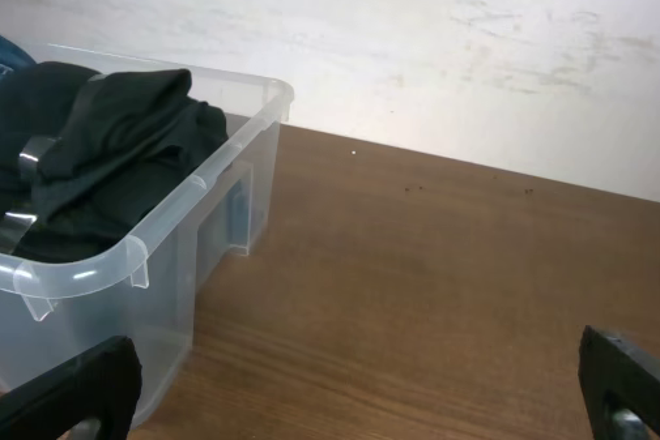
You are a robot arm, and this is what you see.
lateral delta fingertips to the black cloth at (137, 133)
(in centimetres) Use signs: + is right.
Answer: -11.6
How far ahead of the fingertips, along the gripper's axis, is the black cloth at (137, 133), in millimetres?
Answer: 160
